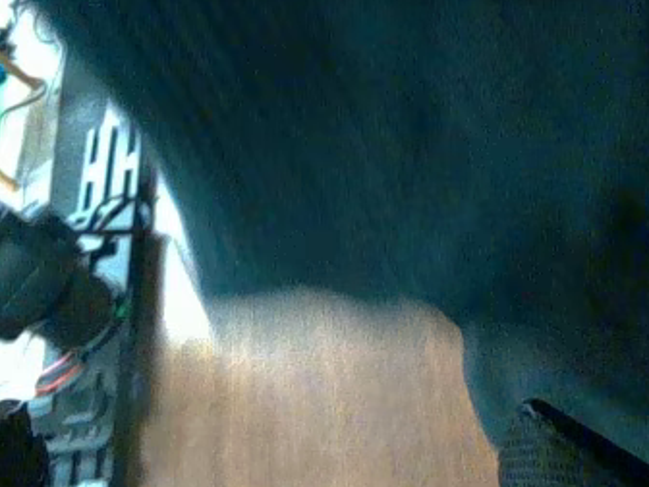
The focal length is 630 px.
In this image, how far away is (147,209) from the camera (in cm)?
54.7

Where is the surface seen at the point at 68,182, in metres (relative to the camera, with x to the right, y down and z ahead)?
(-0.241, -0.057, 0.570)

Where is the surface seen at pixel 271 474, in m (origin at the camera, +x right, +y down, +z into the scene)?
(-0.035, 0.150, 0.415)

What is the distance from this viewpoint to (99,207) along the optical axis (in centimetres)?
54.3

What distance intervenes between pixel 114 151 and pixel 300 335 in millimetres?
261

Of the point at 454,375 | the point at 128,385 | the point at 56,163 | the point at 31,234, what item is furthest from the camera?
the point at 56,163

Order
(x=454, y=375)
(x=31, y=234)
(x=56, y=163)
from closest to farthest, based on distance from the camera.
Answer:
(x=31, y=234) < (x=454, y=375) < (x=56, y=163)

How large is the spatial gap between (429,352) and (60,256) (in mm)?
250

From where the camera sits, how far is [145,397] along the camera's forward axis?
466mm

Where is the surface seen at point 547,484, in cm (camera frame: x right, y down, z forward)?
(2.9, 3.1, 8.5)

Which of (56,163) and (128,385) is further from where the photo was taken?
(56,163)

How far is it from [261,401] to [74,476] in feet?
0.47

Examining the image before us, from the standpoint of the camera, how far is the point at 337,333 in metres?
0.45

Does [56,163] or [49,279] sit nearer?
[49,279]

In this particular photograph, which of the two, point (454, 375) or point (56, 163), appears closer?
point (454, 375)

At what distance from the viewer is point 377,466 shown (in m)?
0.40

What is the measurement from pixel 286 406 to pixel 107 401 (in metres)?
0.13

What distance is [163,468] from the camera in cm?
43.7

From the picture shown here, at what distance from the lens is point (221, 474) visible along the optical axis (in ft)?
1.39

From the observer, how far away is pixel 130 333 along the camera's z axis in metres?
0.48

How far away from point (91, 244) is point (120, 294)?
6.6cm

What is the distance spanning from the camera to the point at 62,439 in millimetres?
445

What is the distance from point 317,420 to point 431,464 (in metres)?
0.08
